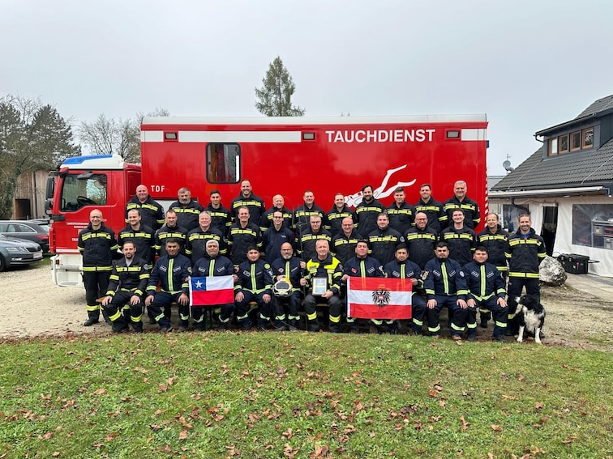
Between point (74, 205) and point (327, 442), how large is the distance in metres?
7.36

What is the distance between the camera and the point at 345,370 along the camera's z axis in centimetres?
498

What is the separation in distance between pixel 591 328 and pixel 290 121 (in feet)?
22.6

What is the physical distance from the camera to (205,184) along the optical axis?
7782 millimetres

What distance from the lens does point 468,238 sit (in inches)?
271

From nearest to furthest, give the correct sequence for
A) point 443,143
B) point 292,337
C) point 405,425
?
point 405,425, point 292,337, point 443,143

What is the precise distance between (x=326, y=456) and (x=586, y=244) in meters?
14.0

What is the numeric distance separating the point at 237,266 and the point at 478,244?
4243 millimetres

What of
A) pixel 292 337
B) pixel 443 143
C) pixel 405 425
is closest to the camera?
pixel 405 425

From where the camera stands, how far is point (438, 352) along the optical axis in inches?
219

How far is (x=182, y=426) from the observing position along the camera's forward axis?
385 centimetres

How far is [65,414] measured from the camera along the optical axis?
402 centimetres

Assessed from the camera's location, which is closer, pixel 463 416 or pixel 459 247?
pixel 463 416

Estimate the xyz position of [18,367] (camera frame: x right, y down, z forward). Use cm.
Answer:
(-366, 176, 507)

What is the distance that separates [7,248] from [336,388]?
14735mm

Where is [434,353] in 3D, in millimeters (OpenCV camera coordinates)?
(1772, 1720, 5546)

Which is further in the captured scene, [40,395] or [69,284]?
[69,284]

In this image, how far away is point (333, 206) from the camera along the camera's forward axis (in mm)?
7545

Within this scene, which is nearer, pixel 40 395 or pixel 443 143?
pixel 40 395

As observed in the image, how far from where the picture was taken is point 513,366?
517 centimetres

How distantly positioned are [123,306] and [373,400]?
466 centimetres

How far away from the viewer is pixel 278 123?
7565mm

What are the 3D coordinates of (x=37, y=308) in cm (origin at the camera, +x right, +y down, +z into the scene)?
(-600, 177, 893)
